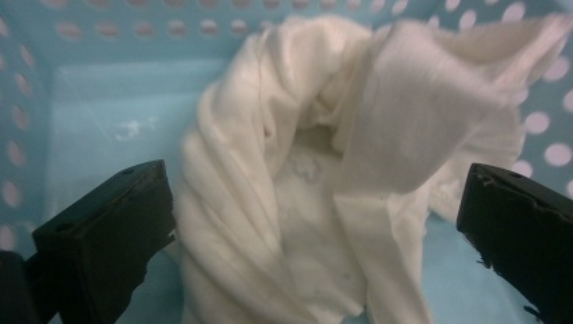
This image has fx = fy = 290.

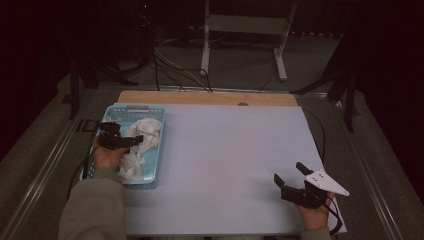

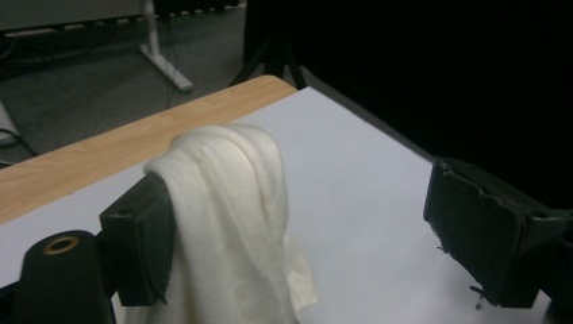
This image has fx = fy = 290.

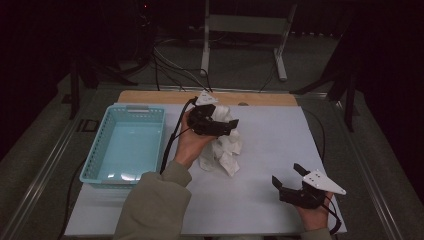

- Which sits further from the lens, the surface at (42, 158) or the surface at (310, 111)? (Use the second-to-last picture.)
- The surface at (310, 111) sits farther back.
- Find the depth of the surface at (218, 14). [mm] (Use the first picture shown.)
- Depth: 141 mm.
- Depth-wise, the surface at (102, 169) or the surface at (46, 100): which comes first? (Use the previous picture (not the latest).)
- The surface at (102, 169) is the nearer one.
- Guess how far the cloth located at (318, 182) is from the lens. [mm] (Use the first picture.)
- I'd say 140 mm.
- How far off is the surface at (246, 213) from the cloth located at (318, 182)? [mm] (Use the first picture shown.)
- roughly 53 mm
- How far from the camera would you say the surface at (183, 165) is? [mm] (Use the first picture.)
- About 102 mm from the camera.
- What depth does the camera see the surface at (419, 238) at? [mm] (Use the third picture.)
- I'd say 348 mm.
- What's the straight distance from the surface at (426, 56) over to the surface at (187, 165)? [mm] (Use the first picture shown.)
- Around 81 mm, point to point.
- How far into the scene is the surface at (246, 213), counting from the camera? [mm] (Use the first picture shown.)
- Roughly 96 mm from the viewpoint.
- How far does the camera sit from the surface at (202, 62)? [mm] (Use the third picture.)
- 1710 mm or so.
